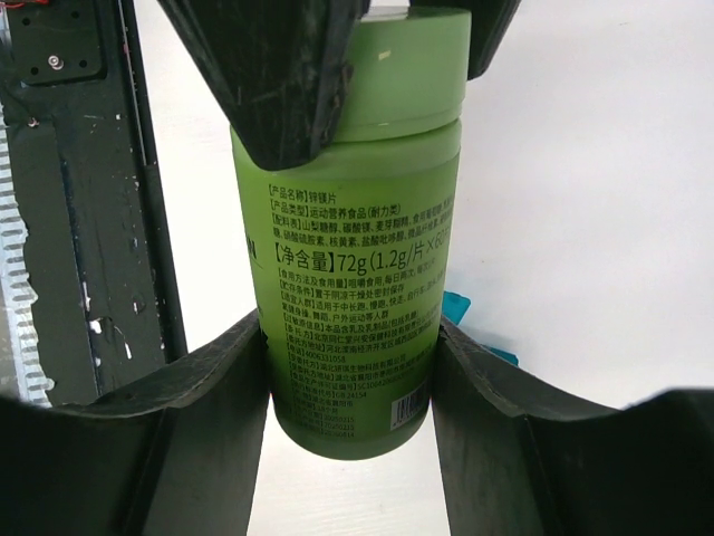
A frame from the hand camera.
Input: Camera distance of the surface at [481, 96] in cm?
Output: 36.2 centimeters
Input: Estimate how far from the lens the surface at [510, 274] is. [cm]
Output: 36.6 centimeters
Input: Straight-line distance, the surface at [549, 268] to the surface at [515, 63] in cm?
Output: 17.4 centimeters
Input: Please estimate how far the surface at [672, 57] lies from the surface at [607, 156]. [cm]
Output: 9.8 centimeters
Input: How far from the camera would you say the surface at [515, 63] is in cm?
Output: 36.1 centimeters
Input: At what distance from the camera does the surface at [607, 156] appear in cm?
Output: 36.3 centimeters
